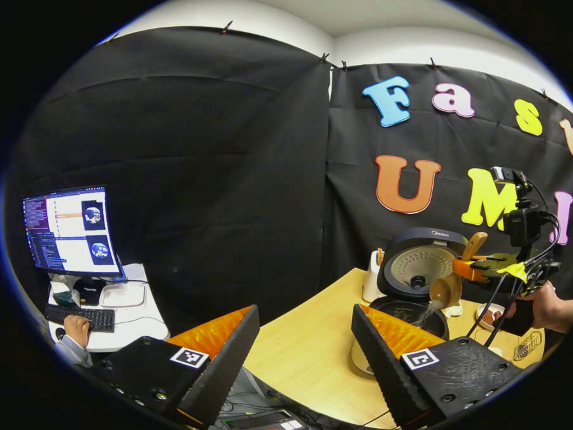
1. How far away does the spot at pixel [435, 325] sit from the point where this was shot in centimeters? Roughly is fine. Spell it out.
Thirty-two centimetres.
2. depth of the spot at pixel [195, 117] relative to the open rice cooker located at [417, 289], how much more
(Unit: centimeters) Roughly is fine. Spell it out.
Twenty-four centimetres.
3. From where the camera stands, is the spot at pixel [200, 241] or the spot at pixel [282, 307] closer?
The spot at pixel [200, 241].
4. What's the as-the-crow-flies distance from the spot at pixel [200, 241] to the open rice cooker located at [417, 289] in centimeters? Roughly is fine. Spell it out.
Seventy-six centimetres.
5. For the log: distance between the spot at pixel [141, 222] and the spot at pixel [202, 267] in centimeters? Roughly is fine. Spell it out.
Thirty-three centimetres.
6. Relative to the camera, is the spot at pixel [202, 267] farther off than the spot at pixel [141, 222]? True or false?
True.
